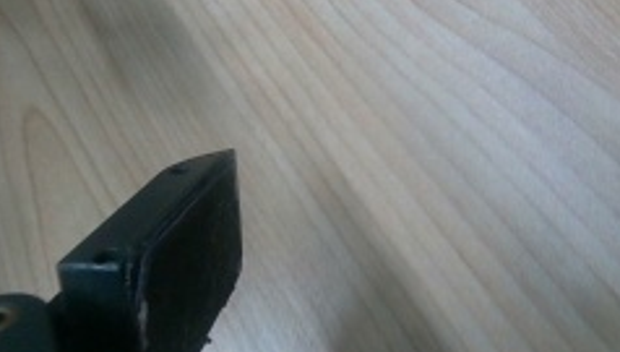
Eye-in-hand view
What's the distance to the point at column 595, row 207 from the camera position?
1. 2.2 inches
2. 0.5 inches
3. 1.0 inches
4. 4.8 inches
4

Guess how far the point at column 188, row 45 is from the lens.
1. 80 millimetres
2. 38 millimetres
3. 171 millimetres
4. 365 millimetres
3

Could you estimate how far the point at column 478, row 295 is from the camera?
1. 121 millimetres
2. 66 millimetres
1

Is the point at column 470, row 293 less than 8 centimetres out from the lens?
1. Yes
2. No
2

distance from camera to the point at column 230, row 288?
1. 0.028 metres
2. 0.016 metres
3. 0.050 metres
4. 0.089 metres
4

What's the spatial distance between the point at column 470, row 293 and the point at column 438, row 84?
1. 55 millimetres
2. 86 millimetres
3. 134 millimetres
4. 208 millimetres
1

